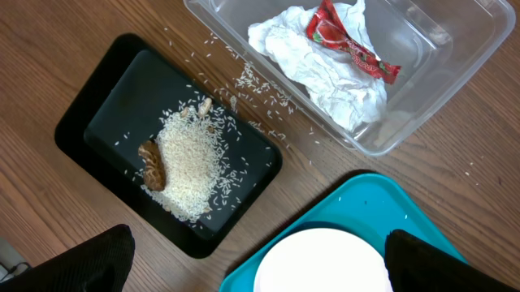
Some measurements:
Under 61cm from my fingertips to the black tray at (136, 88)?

Yep

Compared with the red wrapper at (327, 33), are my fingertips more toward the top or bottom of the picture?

Bottom

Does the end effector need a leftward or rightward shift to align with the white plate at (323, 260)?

Right

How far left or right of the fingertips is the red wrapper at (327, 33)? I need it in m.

0.079m to the right

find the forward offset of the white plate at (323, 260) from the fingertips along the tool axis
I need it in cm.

18.5cm

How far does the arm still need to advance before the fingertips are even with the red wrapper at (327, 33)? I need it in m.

0.273m

